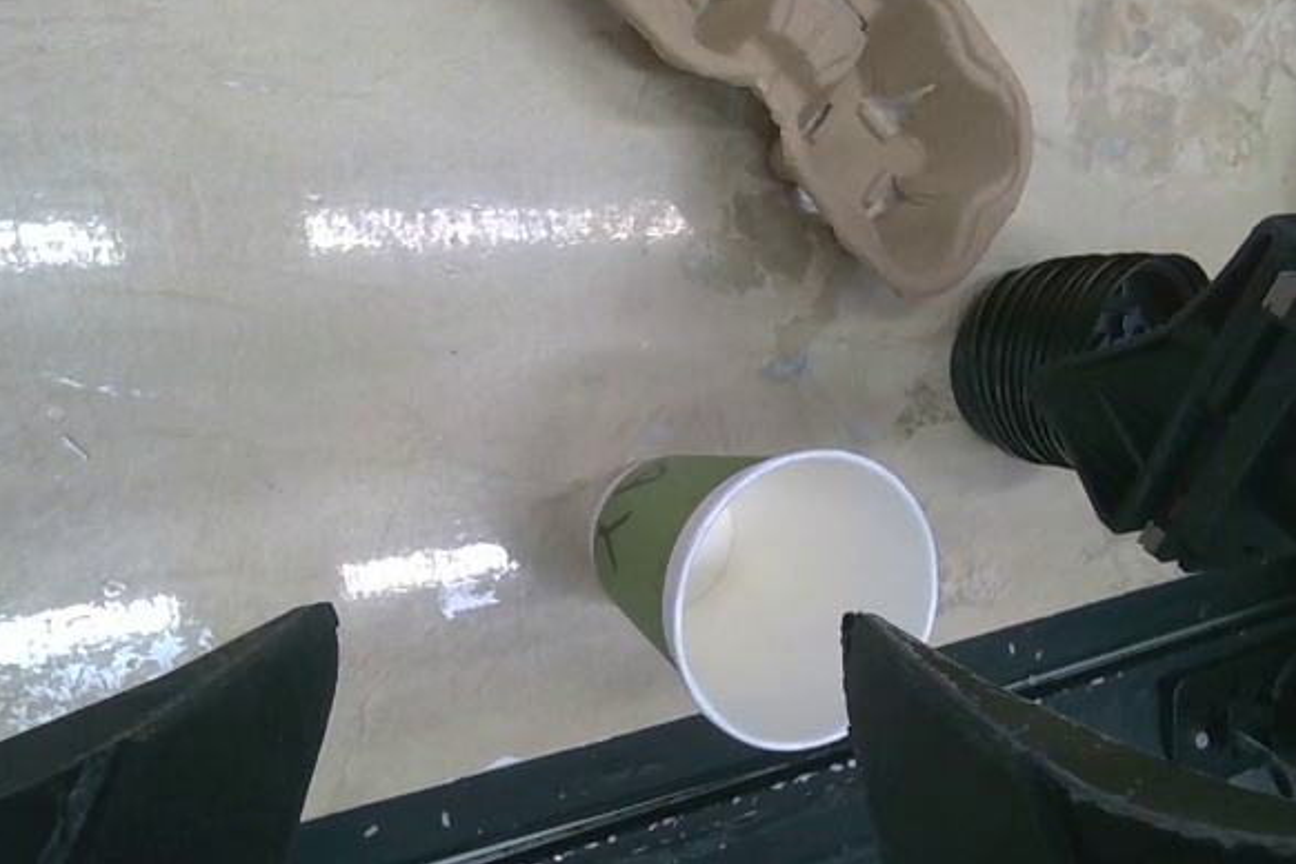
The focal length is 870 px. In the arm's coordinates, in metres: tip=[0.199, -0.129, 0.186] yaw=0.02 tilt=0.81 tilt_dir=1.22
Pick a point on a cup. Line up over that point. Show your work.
Cup: pixel (736, 558)
Where the gripper would land: (429, 503)
Gap right in the image ~ 0.123 m
Gap up in the image ~ -0.027 m
Image right, in the arm's axes = (cos(yaw), sin(yaw)) = (cos(0.02), sin(0.02)) = (1.000, 0.020)
Image up, in the arm's axes = (-sin(yaw), cos(yaw)) = (-0.020, 1.000)
Move = gap right * image right + gap up * image up = 0.123 * (1.000, 0.020) + (-0.027) * (-0.020, 1.000) = (0.124, -0.025) m
Goal = tip + move = (0.199, -0.129) + (0.124, -0.025) = (0.323, -0.154) m
Distance to move = sqrt(0.124**2 + (-0.025)**2) = 0.126 m
Lined up before the move (within 0.02 m)? 0.126 >= 0.02, so no
